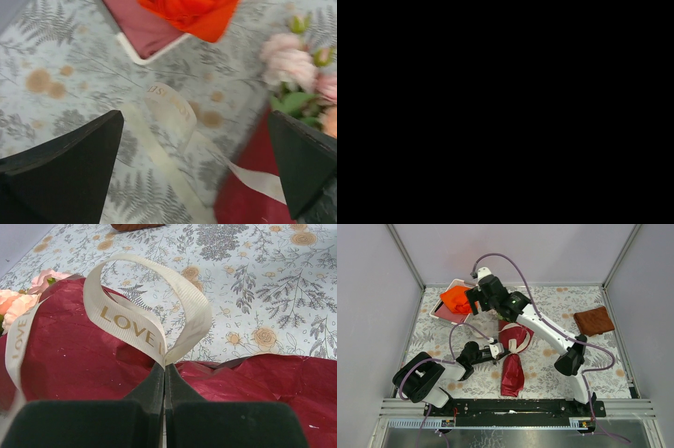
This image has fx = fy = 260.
To be level with the pale pink flowers at (311, 77), the gripper must still advance 14cm.
From the hand's current position, the pale pink flowers at (311, 77) is to the right.
